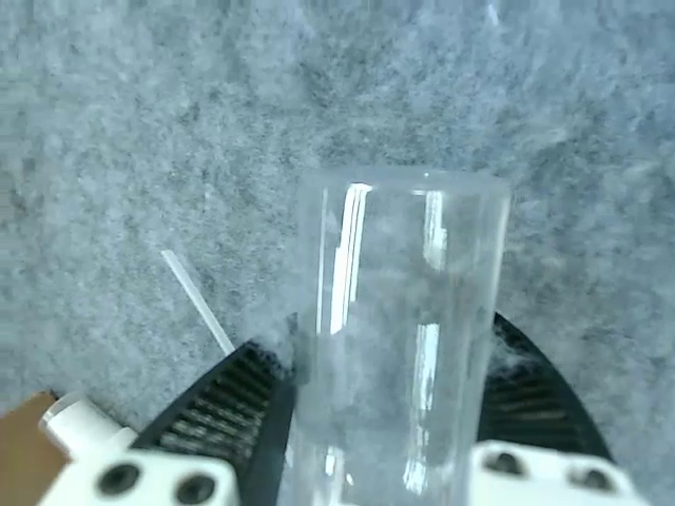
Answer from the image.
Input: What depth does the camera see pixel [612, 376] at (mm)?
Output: 125 mm
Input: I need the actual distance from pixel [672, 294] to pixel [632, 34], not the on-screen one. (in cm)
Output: 6.1 cm
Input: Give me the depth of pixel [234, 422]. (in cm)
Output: 9.3 cm
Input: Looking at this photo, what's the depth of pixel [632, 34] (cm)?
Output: 10.3 cm
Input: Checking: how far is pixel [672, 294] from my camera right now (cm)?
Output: 11.5 cm
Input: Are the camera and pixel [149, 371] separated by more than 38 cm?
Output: no
